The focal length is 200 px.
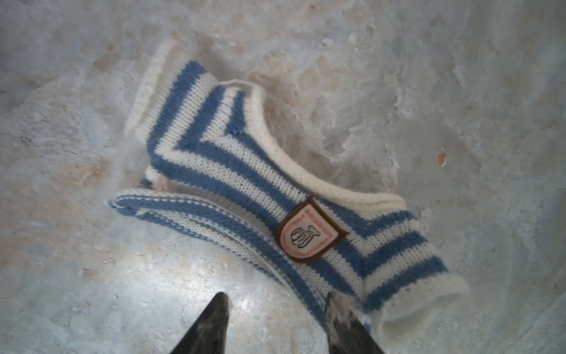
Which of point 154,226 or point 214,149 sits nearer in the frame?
point 214,149

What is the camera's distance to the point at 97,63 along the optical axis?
0.393ft

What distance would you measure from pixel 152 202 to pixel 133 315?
81 mm

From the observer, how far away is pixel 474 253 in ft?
0.454

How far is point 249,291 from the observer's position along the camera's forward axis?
0.437 ft

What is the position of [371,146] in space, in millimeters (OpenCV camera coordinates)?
(65, -27, 131)

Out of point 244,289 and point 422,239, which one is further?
point 244,289

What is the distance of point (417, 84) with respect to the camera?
12.9cm

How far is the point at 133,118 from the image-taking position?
9.8 centimetres

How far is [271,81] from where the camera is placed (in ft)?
0.410

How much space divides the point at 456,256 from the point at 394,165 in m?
0.075

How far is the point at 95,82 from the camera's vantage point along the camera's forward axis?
0.395ft

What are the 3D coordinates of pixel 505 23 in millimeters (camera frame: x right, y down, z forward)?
(150, -101, 129)

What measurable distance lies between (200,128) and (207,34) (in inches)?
2.44

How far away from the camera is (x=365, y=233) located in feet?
0.379

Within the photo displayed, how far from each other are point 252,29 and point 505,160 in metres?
0.186

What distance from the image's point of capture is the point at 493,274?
140 millimetres

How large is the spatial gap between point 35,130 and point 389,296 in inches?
8.72

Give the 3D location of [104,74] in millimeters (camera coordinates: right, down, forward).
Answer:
(-101, -66, 120)

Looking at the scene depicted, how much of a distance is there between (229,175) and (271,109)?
0.161ft

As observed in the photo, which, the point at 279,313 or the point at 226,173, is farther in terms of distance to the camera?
the point at 279,313
